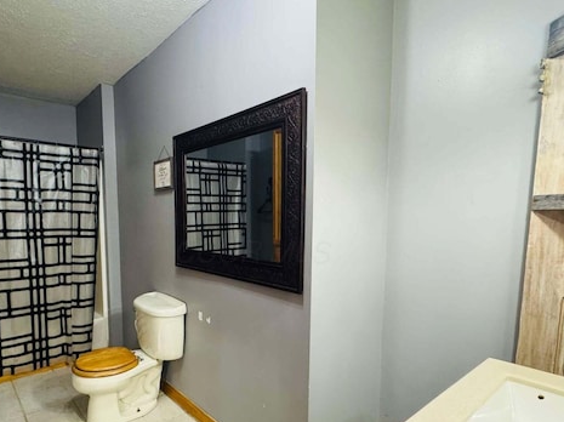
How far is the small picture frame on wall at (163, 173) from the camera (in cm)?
234.6
